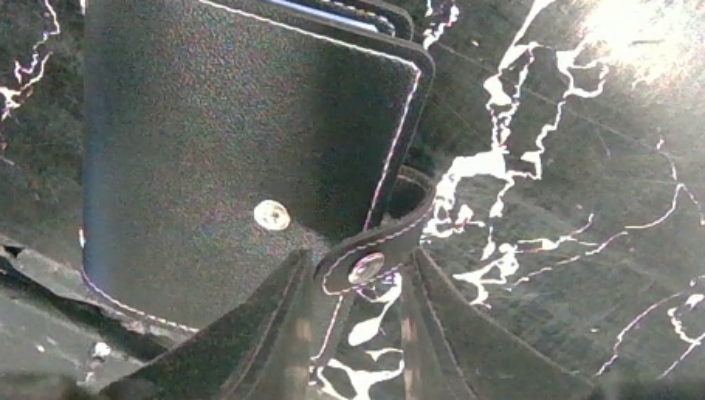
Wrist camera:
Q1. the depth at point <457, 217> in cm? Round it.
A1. Point <457, 217> lies at roughly 18 centimetres from the camera.

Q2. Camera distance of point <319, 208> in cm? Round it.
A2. The depth of point <319, 208> is 16 centimetres.

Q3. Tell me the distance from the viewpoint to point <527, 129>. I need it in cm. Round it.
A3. The depth of point <527, 129> is 16 centimetres.

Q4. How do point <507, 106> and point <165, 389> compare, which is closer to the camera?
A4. Of the two, point <507, 106> and point <165, 389>, the one nearest the camera is point <165, 389>.

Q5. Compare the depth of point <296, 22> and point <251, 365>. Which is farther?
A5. Ranking point <296, 22> and point <251, 365> by depth, the farther comes out as point <296, 22>.

